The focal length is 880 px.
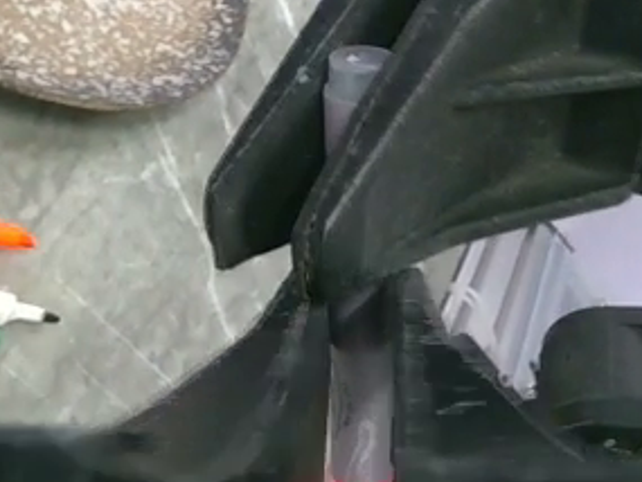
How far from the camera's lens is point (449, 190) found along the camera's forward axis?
13.8 centimetres

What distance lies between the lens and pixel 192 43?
45.6 cm

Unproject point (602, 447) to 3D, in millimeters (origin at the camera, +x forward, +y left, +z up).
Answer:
(352, -114, -83)

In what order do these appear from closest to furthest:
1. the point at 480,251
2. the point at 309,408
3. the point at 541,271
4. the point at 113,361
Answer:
the point at 309,408 → the point at 113,361 → the point at 480,251 → the point at 541,271

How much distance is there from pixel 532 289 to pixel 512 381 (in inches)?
3.64

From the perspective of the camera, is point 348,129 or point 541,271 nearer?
point 348,129

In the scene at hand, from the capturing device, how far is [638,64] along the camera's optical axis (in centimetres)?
14.8

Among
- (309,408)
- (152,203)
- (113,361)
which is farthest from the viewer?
(152,203)

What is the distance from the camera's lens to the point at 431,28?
12.3 centimetres

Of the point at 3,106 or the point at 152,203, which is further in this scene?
the point at 152,203

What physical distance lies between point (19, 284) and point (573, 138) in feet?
0.814

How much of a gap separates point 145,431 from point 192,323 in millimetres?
315

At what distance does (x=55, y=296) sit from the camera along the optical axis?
1.157 ft

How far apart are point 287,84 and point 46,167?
0.270 meters

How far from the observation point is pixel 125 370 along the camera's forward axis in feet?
1.181

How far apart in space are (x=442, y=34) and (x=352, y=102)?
1.6 cm

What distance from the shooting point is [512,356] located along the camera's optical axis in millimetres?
562

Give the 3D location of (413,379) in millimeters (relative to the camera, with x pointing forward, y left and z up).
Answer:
(95, -10, -15)

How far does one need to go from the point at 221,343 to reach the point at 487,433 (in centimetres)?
32.8

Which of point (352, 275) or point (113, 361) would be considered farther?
point (113, 361)

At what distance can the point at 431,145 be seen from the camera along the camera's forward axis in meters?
0.129

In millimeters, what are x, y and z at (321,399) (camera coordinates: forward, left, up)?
(121, 0, -21)

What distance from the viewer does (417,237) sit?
0.447ft
